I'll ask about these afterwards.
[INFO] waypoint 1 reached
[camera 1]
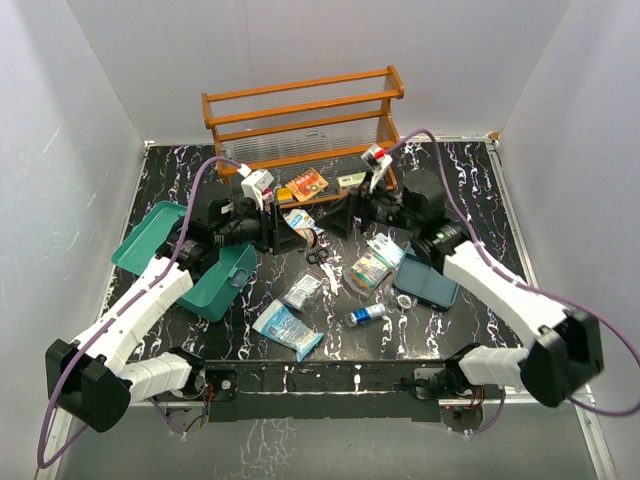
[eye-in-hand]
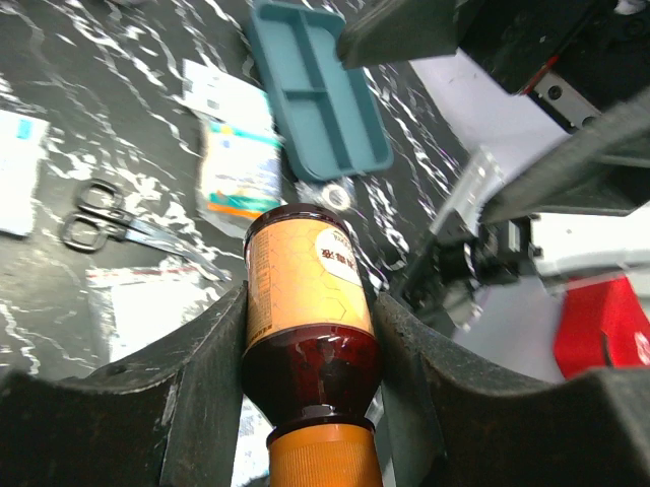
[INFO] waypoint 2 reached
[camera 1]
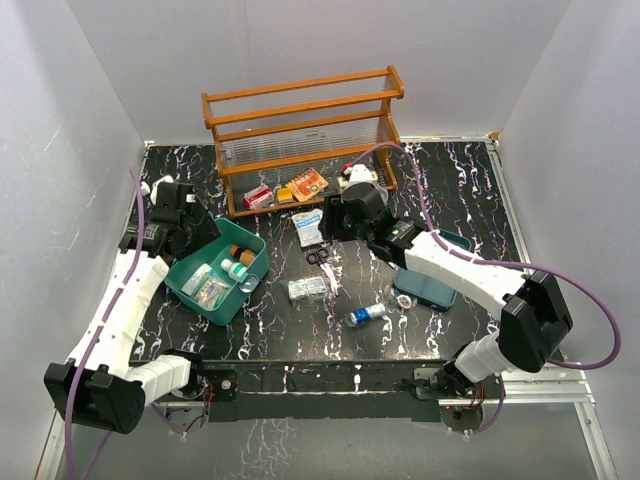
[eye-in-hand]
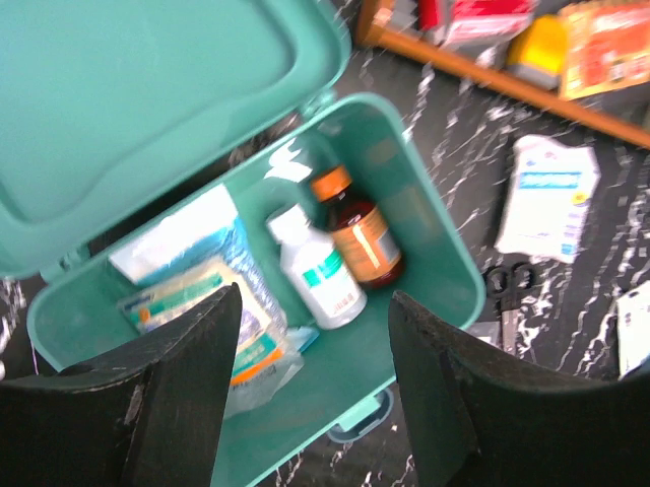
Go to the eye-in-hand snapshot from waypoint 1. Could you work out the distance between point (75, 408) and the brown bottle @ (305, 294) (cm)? roughly 7.7 cm
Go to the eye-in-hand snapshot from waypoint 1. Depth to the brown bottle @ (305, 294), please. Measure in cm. roughly 11.8 cm
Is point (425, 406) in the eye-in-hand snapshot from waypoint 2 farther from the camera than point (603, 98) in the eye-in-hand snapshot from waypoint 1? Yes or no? no
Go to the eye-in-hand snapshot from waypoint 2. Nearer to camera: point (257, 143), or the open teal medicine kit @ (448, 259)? the open teal medicine kit @ (448, 259)
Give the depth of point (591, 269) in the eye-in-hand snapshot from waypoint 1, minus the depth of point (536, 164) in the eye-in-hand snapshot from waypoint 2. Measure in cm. 7.2 cm
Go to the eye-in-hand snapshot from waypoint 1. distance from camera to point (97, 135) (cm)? roughly 33.7 cm
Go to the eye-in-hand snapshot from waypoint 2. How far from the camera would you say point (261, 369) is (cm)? roughly 28.5 cm
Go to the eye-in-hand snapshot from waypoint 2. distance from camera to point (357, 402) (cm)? roughly 23.6 cm
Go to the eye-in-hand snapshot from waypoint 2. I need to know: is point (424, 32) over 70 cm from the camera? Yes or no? no
